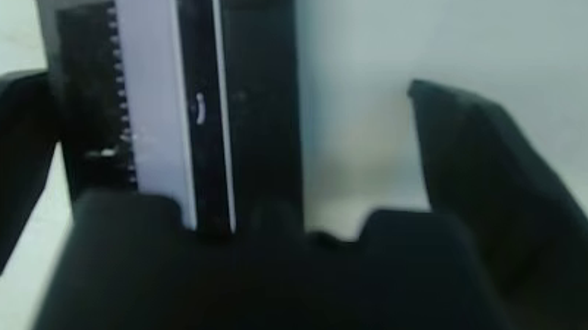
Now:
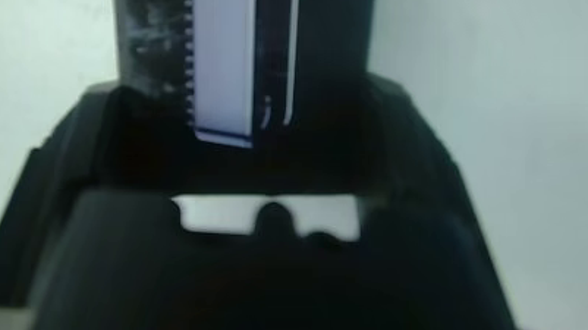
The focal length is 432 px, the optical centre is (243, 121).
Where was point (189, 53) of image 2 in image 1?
moved
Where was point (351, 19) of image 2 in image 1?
moved
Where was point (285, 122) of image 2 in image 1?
moved
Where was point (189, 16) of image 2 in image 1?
moved
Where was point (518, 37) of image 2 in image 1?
out of view
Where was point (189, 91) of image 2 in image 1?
moved
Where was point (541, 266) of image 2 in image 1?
out of view
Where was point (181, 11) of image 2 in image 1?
moved
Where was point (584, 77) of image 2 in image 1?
out of view
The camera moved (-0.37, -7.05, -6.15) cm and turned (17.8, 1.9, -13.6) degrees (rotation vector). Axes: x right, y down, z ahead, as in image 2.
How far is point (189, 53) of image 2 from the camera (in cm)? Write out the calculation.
Match in image 1: it moved, so can't triangulate
Depth by eye ≈ 9.3 cm
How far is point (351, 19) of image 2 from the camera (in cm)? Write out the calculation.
Match in image 1: it moved, so can't triangulate
Depth by eye ≈ 9.3 cm
